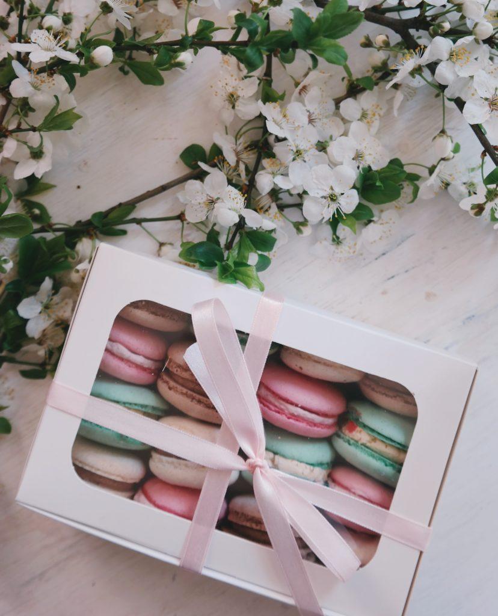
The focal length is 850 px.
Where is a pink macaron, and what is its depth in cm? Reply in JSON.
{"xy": [172, 498], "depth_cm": 41.7}
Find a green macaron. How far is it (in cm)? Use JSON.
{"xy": [296, 454], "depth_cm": 41.5}
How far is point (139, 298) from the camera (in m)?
0.415
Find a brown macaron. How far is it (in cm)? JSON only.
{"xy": [184, 386], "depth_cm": 41.9}
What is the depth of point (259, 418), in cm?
41.0
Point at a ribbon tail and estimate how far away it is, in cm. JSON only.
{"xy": [318, 533], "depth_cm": 40.7}
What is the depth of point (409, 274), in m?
0.503
